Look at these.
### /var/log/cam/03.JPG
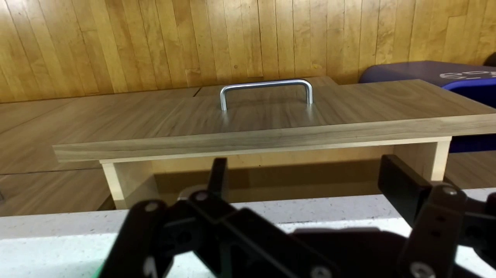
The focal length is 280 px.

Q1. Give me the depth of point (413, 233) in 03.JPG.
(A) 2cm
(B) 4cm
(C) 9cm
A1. (C)

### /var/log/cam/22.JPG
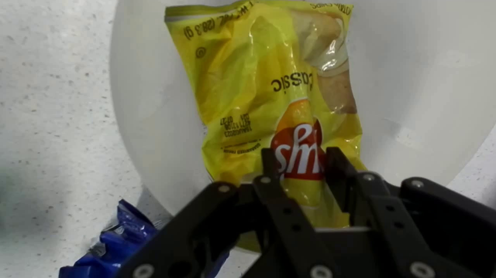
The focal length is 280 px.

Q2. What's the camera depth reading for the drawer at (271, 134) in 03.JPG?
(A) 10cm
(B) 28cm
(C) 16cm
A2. (B)

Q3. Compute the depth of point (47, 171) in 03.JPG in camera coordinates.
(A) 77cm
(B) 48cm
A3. (B)

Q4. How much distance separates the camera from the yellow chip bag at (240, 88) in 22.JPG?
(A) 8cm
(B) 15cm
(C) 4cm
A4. (B)

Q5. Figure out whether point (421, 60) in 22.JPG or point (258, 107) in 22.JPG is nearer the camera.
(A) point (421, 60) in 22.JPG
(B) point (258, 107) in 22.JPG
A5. (B)

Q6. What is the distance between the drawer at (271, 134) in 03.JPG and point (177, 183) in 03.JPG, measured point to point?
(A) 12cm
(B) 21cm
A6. (B)

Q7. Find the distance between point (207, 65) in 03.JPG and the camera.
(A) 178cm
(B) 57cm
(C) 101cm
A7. (C)

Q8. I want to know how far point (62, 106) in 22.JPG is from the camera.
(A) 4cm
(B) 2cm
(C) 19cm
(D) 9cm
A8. (C)

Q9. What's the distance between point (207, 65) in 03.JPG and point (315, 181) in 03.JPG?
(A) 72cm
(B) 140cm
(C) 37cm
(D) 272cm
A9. (A)

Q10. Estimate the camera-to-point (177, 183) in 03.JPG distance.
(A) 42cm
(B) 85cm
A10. (A)

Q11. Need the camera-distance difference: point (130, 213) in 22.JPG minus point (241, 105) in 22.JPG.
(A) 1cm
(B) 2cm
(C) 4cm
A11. (C)

